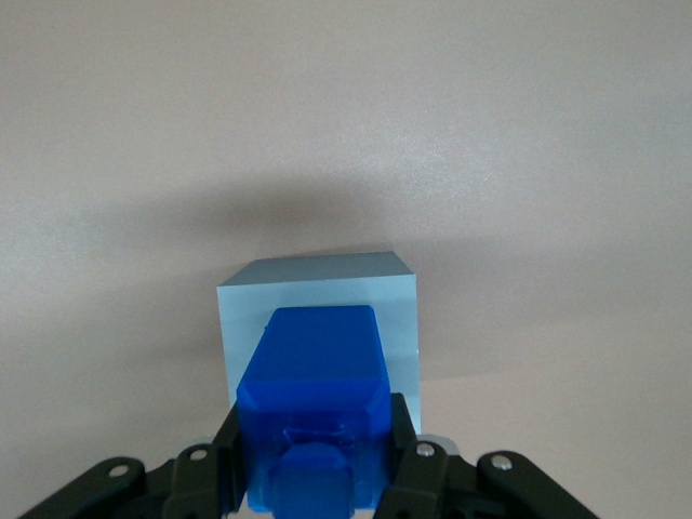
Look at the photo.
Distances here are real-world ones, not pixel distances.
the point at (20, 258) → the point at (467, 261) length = 11.5 inches
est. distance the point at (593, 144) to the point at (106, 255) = 12.8 inches
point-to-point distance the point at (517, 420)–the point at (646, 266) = 5.4 inches
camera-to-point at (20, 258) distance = 10.5 inches
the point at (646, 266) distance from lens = 11.1 inches
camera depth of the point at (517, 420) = 11.5 inches
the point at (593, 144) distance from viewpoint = 10.7 inches
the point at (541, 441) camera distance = 11.6 inches
